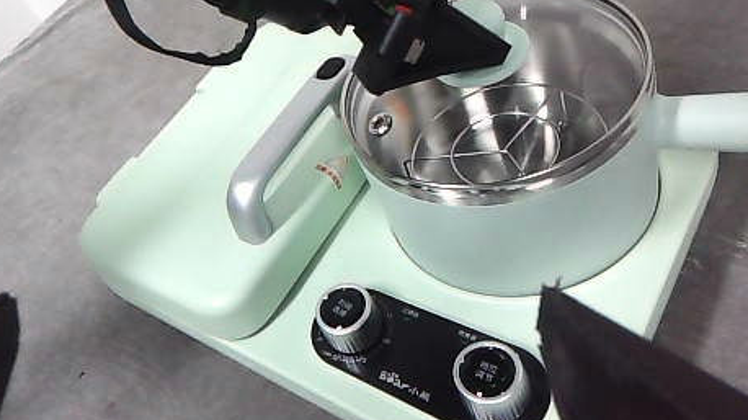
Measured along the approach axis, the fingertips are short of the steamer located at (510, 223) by 20.6 centimetres.
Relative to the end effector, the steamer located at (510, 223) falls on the right.
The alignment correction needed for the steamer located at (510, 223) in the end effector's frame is 11.0 centimetres to the right and 9.2 centimetres down.
